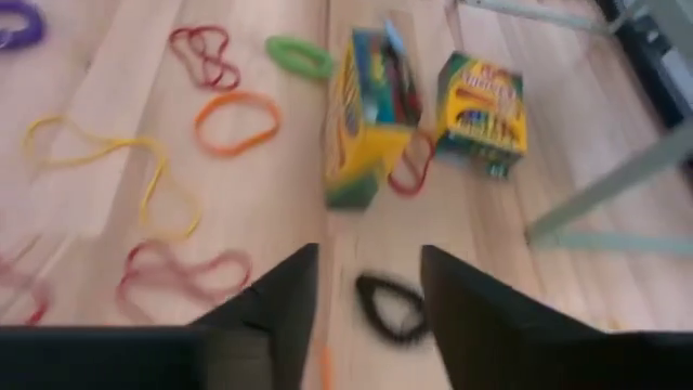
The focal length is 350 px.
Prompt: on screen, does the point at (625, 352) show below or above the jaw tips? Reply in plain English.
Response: In the frame, the point at (625, 352) is below the jaw tips.

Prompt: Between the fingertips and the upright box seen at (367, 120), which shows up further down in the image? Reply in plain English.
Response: The fingertips are further down in the image.

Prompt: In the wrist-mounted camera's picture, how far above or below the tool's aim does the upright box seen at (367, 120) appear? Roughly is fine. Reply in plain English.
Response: Shift 0.03 m up to line up.

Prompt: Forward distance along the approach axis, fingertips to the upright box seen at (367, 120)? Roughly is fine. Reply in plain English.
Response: Close to 0.08 m.

